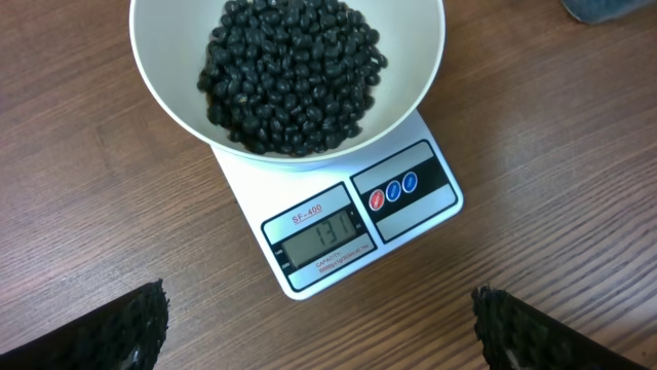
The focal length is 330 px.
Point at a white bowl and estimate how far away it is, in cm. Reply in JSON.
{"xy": [171, 24], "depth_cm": 20.2}
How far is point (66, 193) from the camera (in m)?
0.253
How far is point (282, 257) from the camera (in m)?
0.237
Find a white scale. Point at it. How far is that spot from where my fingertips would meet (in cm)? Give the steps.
Where the fingertips would meet: pixel (326, 303), depth ≈ 9.5 cm
White scale: pixel (336, 214), depth ≈ 24.4 cm
Forward = object depth − fingertip depth = 24.4 − 9.5 = 14.9 cm
Right of the fingertips ≈ 0.5 cm
Down from the fingertips ≈ -1.3 cm
Straight-line distance = √(forward² + right² + down²) = √(14.9² + 0.5² + (-1.3)²) = 15.0 cm
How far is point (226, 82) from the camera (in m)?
0.218
